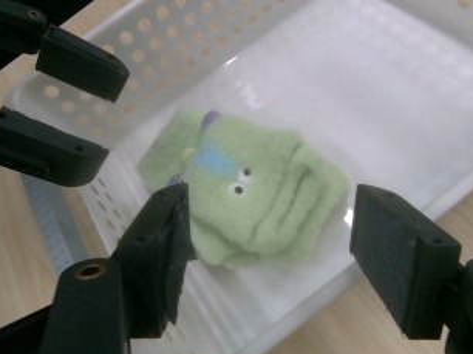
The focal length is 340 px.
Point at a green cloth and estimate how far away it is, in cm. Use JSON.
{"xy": [266, 189], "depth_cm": 18.0}
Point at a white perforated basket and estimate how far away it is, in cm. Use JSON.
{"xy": [418, 85], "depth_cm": 22.9}
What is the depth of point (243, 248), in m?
0.179
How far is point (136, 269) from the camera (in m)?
0.067
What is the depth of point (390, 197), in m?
0.090
